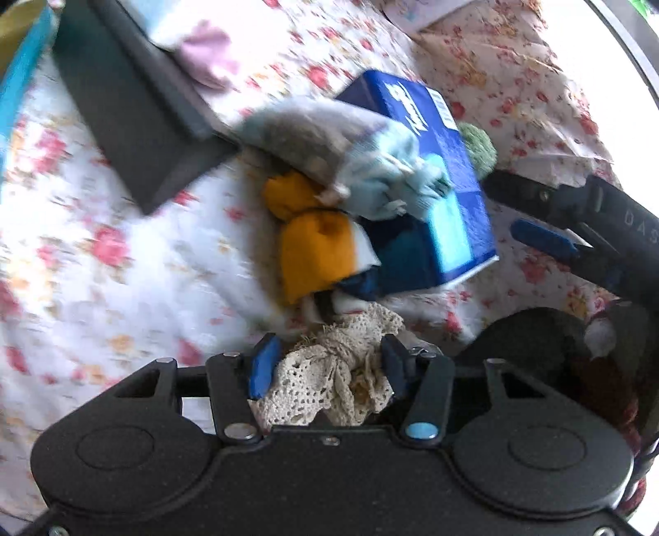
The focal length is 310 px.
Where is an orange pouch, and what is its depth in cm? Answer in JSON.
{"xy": [317, 252], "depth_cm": 15.4}
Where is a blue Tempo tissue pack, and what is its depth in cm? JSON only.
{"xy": [465, 214], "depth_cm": 20.9}
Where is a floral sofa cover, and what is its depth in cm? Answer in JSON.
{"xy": [103, 248], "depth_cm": 12.9}
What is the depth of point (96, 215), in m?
0.129
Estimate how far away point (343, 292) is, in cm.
15.8
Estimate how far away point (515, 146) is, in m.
0.280
